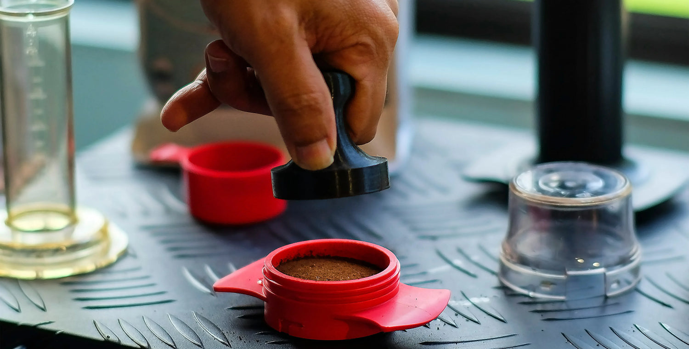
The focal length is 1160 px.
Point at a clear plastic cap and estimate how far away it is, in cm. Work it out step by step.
Location: (570, 232)
Edges: (563, 299), (577, 162)
Size in the image = √((577 − 563)² + (299 − 162)²) = 138 px
Actual size ≈ 6.3 cm
Distance = focal length × actual size / size in the image = 1160 × 6.3 / 138 = 53.0 cm
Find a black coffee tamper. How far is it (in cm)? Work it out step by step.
Location: (344, 165)
Edges: (318, 198), (352, 79)
Size in the image = √((352 − 318)² + (198 − 79)²) = 124 px
Actual size ≈ 4.7 cm
Distance = focal length × actual size / size in the image = 1160 × 4.7 / 124 = 44.0 cm
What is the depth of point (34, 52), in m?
0.551
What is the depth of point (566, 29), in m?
0.606
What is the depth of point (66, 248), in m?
0.556
